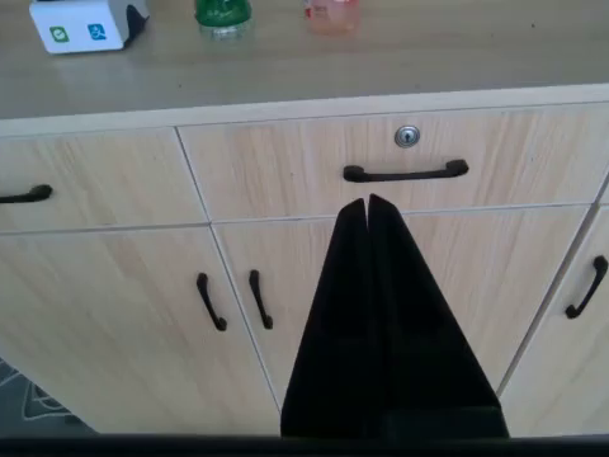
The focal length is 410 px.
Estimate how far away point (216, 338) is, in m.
0.651
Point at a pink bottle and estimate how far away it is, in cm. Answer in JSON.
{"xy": [329, 23], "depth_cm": 45.5}
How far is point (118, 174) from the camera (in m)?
0.396
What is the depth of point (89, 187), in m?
0.408
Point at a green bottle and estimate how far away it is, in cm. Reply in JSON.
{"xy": [225, 18], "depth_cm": 45.4}
